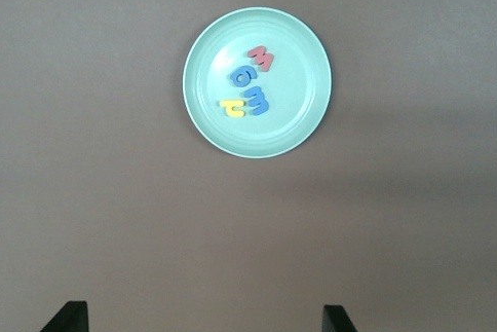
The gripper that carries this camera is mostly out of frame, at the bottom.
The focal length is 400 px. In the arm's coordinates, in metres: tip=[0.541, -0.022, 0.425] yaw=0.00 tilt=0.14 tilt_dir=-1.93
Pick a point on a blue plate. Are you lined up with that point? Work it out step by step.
Blue plate: at (256, 77)
Going straight down, the gripper lands at: (238, 153)
Offset right in the image ~ 0.027 m
Offset up in the image ~ 0.104 m
Image right, in the arm's axes = (cos(yaw), sin(yaw)) = (cos(0.00), sin(0.00)) = (1.000, 0.000)
Image up, in the arm's axes = (-sin(yaw), cos(yaw)) = (0.000, 1.000)
Move = offset right * image right + offset up * image up = 0.027 * (1.000, 0.000) + 0.104 * (0.000, 1.000) = (0.027, 0.104) m
New position = tip + move = (0.541, -0.022) + (0.027, 0.104) = (0.568, 0.082) m
Distance to move = sqrt(0.027**2 + 0.104**2) = 0.107 m
Lined up (within 0.02 m)? 0.107 >= 0.02, so no
